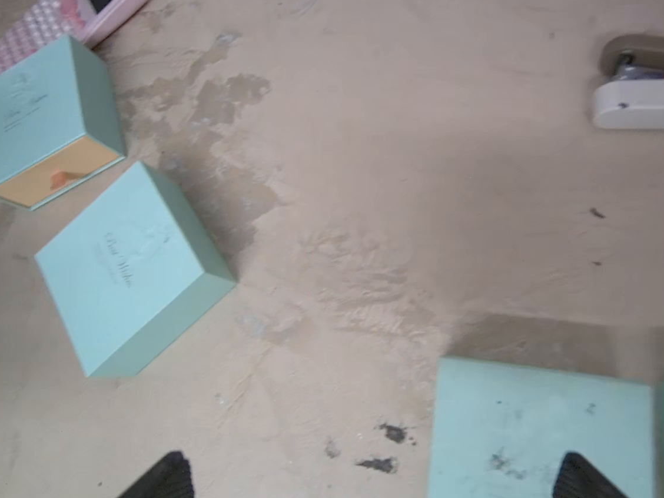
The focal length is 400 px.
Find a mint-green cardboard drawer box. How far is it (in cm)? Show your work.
Position in the image: (134, 266)
Edge pixels: (75, 218), (179, 334)
Size in pixels = sqrt((179 - 75)^2 + (334 - 218)^2) = 156 px
Physical size ≈ 10.1 cm
Distance = focal length * physical size / size in pixels = 400 * 10.1 / 156 = 25.9 cm
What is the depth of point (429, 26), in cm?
27.9
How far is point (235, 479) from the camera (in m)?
0.24
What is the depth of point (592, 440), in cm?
17.5
